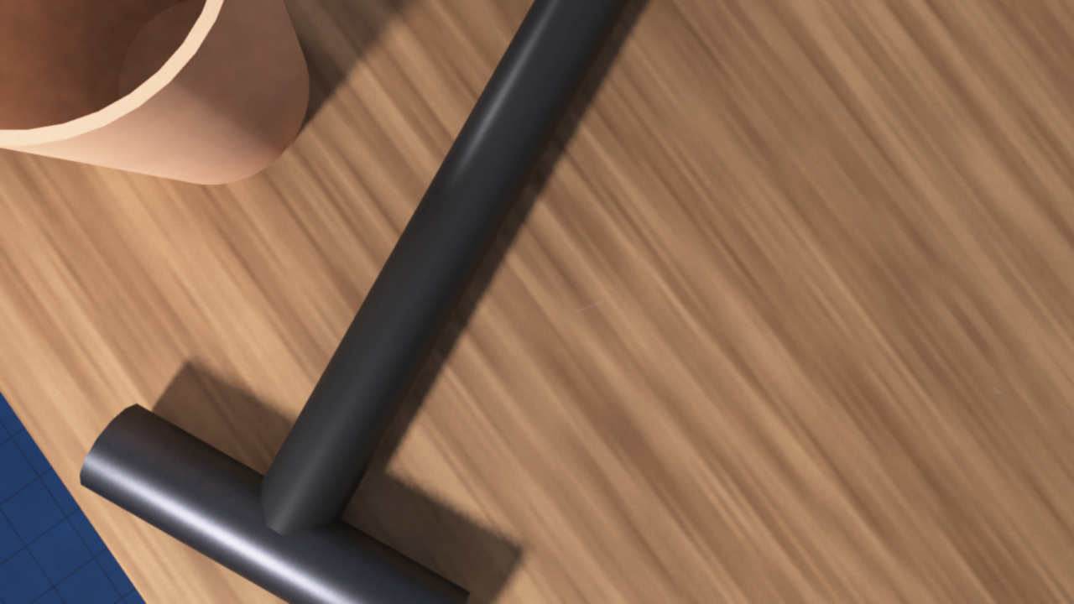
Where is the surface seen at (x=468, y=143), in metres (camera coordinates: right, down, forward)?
(-0.019, -0.045, 0.262)

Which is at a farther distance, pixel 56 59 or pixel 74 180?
pixel 74 180

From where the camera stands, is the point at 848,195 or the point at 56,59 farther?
the point at 848,195

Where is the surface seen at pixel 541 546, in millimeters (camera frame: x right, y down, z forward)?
(1, 73, 278)

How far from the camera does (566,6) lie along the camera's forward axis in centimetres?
26.2

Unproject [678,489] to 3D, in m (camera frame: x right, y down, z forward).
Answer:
(0.042, 0.056, 0.279)

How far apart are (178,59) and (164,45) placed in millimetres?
119

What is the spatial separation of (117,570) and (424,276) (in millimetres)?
1028

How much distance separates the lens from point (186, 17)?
284mm

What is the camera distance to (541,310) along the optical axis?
283mm

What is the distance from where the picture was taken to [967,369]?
28.1 centimetres

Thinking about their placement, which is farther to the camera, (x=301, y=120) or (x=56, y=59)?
(x=301, y=120)

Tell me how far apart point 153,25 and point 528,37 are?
0.382ft

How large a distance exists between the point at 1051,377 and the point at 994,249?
0.042 meters

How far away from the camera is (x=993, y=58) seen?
287 millimetres

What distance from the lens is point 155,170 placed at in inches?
9.28

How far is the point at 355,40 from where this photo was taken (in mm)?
288

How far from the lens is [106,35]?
0.273 m

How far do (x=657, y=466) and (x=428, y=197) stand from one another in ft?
0.343

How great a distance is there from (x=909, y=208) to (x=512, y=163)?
12.3 centimetres

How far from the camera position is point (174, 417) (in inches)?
11.06
